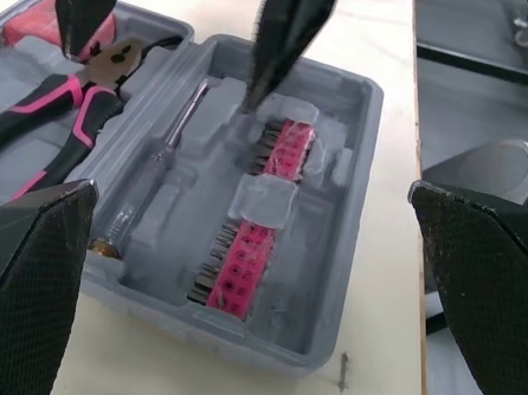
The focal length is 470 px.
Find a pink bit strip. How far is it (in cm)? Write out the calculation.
Position in the image: (249, 253)
Opposite edges: (224, 261), (262, 276)
Apparent span = √((262 − 224)² + (276 − 261)²) = 41 px
Physical span ≈ 1.7 cm
Distance from the camera = focal length × physical span / apparent span = 470 × 1.7 / 41 = 19.5 cm
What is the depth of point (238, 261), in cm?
19.6
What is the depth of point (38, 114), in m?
0.245
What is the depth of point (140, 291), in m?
0.187
